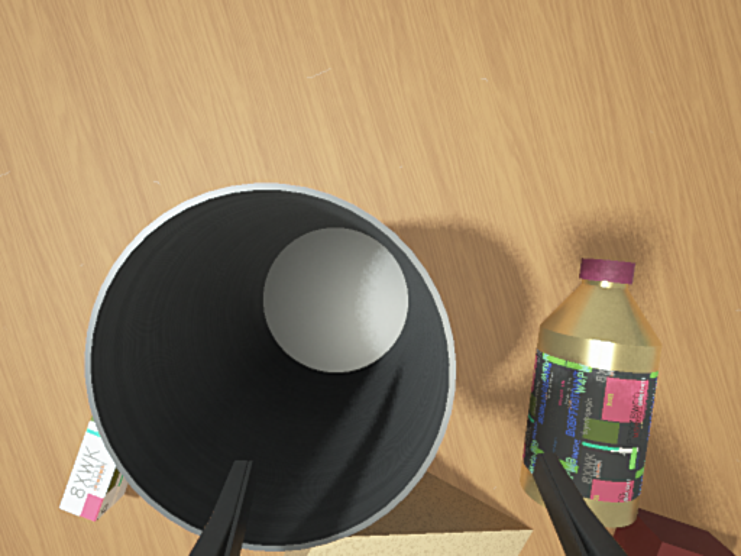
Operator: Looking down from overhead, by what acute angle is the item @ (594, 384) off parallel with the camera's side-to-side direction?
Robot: 84°
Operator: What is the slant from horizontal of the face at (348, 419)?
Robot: 89°
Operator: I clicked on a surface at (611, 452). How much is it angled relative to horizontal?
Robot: 0°
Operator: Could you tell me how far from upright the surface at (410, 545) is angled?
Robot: 51°
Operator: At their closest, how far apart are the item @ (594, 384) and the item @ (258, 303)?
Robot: 8.2 cm
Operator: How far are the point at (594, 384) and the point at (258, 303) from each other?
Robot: 21.3 cm
